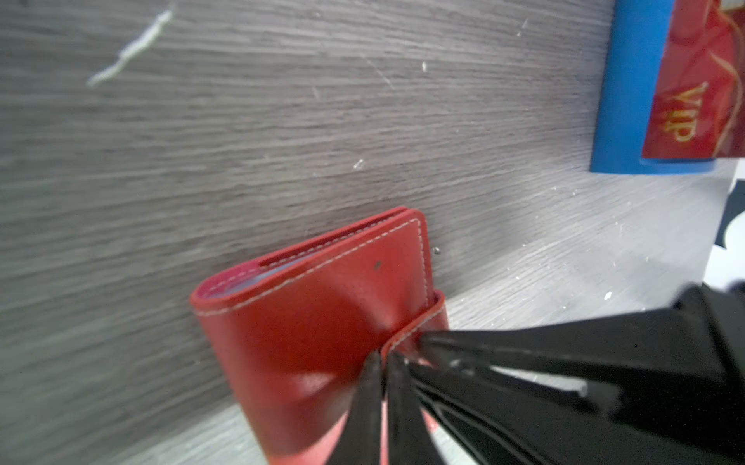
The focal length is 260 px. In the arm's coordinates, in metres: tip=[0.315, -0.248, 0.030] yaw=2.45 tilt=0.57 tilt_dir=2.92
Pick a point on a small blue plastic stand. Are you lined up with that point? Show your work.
Small blue plastic stand: at (629, 88)
Spot straight below the gripper: (358, 350)
Error right in the image: about 0.164 m
Error up in the image: about 0.109 m
Image right, in the arm's axes = (cos(yaw), sin(yaw)) = (cos(2.45), sin(2.45)) = (-0.770, 0.638)
Image up, in the arm's axes = (-sin(yaw), cos(yaw)) = (-0.638, -0.770)
Move = error right * image right + error up * image up = 0.164 * (-0.770, 0.638) + 0.109 * (-0.638, -0.770) = (-0.196, 0.021) m
New position = tip + move = (0.315, -0.248) + (-0.196, 0.021) = (0.119, -0.227) m
Length of the move = sqrt((-0.196)^2 + 0.021^2) = 0.197 m
Lined up (within 0.02 m)? 0.197 >= 0.02, so no
